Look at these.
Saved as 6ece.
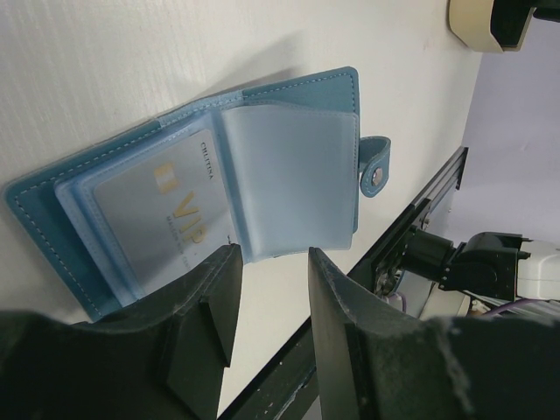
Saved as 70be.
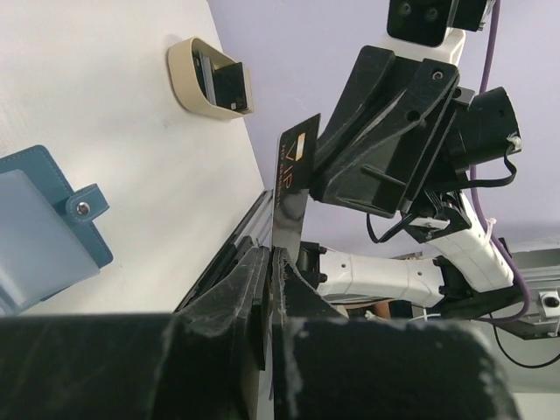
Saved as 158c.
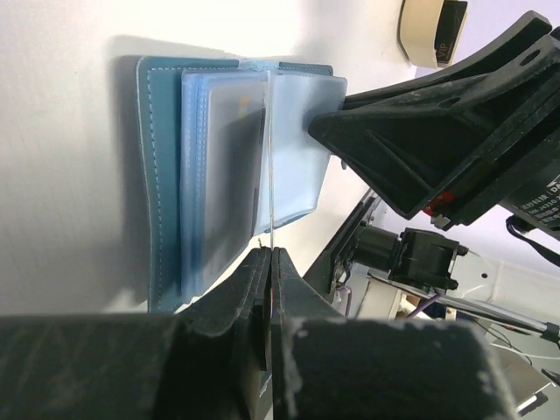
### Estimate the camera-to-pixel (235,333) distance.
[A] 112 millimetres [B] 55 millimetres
[B] 55 millimetres

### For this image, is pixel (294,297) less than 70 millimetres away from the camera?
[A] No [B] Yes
[A] No

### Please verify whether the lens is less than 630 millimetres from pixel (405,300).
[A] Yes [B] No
[B] No

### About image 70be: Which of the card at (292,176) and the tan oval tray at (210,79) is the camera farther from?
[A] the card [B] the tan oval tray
[B] the tan oval tray

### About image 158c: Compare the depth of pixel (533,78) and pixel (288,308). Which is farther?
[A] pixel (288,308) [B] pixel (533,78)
[B] pixel (533,78)

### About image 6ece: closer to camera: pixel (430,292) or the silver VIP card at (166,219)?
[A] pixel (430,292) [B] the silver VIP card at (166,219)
[B] the silver VIP card at (166,219)

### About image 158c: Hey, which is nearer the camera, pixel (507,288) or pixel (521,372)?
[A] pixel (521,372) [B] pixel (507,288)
[B] pixel (507,288)

